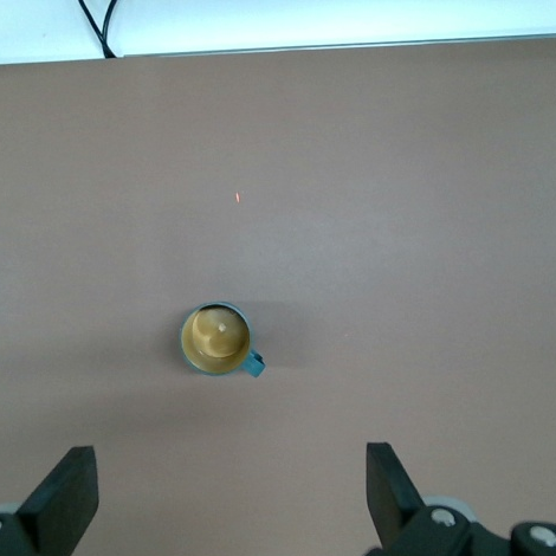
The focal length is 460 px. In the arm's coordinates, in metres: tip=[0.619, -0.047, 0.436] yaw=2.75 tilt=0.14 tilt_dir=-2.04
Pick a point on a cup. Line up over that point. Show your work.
Cup: at (215, 331)
Where the gripper would land: (246, 343)
Gap right in the image ≈ -0.040 m
Gap up in the image ≈ 0.011 m
Image right, in the arm's axes = (cos(yaw), sin(yaw)) = (cos(2.75), sin(2.75)) = (-0.924, 0.382)
Image up, in the arm's axes = (-sin(yaw), cos(yaw)) = (-0.382, -0.924)
Move = gap right × image right + gap up × image up = -0.040 × (-0.924, 0.382) + 0.011 × (-0.382, -0.924) = (0.033, -0.025) m
Goal = tip + move = (0.619, -0.047) + (0.033, -0.025) = (0.652, -0.072) m
Distance to move = √(0.033² + (-0.025)²) = 0.041 m
Already lined up (within 0.02 m)? 0.041 ≥ 0.02, so no
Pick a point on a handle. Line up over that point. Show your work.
Handle: at (254, 363)
Where the gripper would land: (246, 343)
Gap right in the image ≈ 0.009 m
Gap up in the image ≈ -0.020 m
Image right, in the arm's axes = (cos(yaw), sin(yaw)) = (cos(2.75), sin(2.75)) = (-0.924, 0.382)
Image up, in the arm's axes = (-sin(yaw), cos(yaw)) = (-0.382, -0.924)
Move = gap right × image right + gap up × image up = 0.009 × (-0.924, 0.382) + (-0.020) × (-0.382, -0.924) = (-0.001, 0.022) m
Goal = tip + move = (0.619, -0.047) + (-0.001, 0.022) = (0.618, -0.025) m
Distance to move = √((-0.001)² + 0.022²) = 0.022 m
Already lined up (within 0.02 m)? 0.022 ≥ 0.02, so no
